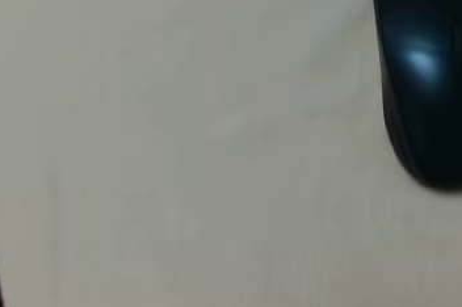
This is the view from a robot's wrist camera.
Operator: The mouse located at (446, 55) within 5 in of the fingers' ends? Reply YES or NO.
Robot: NO
